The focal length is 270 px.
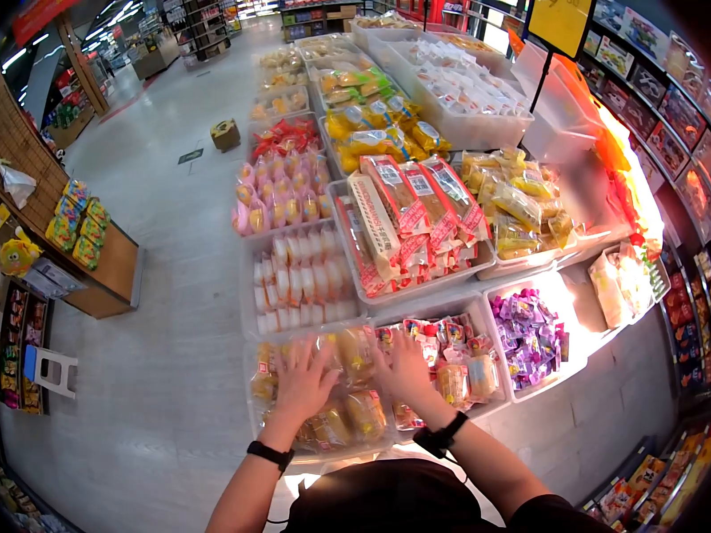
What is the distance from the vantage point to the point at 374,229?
48.3 cm

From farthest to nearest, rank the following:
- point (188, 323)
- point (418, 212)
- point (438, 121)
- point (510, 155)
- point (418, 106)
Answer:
1. point (188, 323)
2. point (418, 106)
3. point (438, 121)
4. point (510, 155)
5. point (418, 212)

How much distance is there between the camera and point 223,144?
206.7 centimetres

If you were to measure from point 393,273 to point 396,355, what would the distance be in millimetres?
146

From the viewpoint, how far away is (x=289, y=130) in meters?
1.013

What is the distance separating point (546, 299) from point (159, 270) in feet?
7.297

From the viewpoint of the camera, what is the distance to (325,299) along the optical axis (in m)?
0.706

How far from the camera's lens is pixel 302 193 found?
0.734 metres

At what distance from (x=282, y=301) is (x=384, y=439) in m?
0.431

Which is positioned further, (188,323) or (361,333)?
(188,323)

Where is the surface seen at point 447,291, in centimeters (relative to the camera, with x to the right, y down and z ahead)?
(22.6, 6.2, 64.5)

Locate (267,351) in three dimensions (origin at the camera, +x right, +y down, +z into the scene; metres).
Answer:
(-0.184, 0.179, 0.533)

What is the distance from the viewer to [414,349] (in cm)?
48.5

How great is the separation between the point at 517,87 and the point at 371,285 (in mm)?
769

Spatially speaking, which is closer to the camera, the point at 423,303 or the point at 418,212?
the point at 418,212

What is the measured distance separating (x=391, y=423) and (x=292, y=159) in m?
0.795

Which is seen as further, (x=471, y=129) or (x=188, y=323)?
(x=188, y=323)

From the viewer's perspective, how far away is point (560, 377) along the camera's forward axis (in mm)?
570

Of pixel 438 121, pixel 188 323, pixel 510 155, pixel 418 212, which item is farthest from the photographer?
pixel 188 323

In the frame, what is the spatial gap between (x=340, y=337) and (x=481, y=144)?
0.630m

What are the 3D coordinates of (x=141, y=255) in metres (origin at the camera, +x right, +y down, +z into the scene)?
(-1.645, -0.089, 1.633)

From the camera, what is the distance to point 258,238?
71.0cm

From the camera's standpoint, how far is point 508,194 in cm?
51.9
